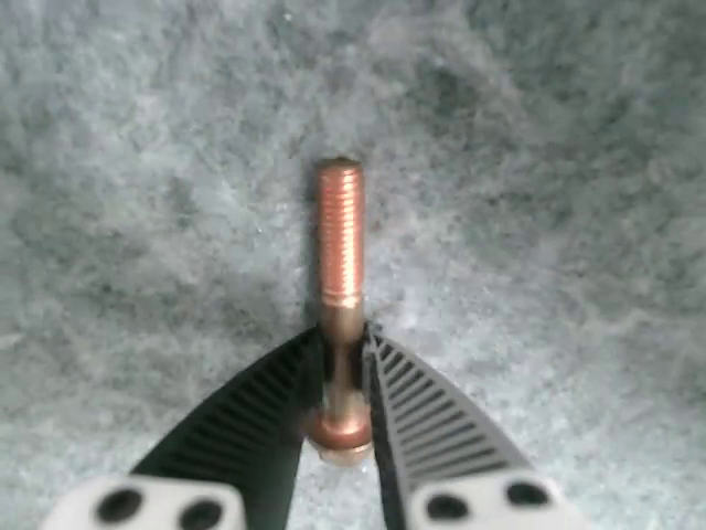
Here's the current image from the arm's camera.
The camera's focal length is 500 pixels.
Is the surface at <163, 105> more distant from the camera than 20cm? No
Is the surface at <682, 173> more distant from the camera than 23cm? No
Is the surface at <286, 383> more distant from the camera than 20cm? No
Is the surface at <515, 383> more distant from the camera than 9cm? Yes
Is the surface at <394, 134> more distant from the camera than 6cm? Yes
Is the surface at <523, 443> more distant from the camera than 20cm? No
